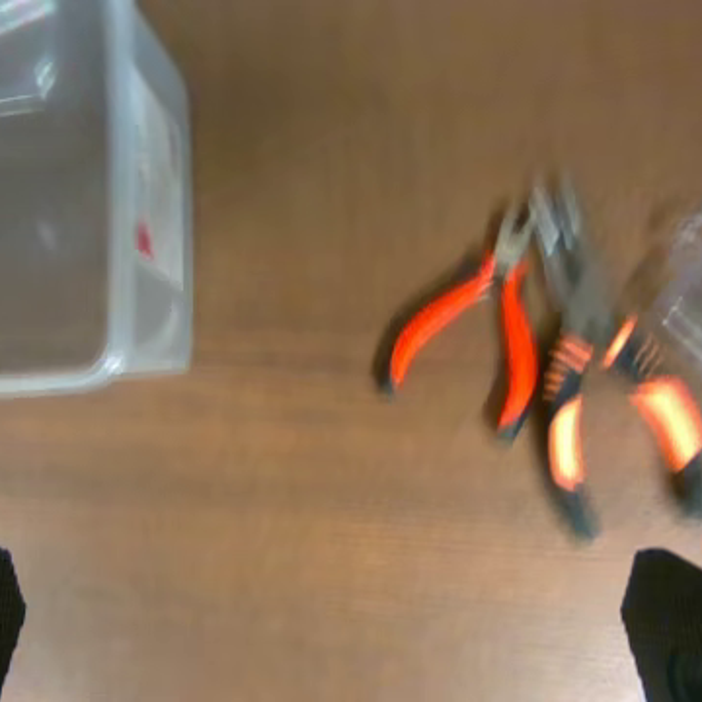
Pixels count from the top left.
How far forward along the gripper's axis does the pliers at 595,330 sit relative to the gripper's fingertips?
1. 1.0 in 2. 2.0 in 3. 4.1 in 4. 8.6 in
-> 4
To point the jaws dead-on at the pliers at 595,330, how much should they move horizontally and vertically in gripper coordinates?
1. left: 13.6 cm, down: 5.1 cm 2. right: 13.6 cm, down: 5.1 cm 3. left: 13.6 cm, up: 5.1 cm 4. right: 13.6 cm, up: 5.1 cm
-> 2
